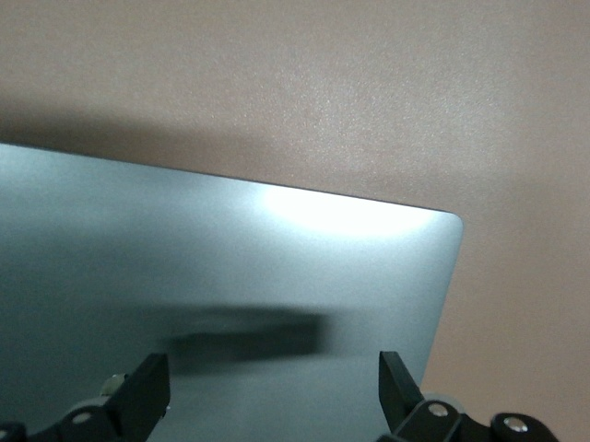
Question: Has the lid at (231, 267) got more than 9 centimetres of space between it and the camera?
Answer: yep

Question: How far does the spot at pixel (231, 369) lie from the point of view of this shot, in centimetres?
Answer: roughly 17.8 centimetres

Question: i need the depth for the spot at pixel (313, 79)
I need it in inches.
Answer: roughly 6.3 inches

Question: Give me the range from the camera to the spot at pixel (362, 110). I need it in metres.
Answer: roughly 0.168 metres

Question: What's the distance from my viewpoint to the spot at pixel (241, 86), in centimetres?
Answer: roughly 15.5 centimetres

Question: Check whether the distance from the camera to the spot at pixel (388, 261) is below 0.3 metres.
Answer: yep

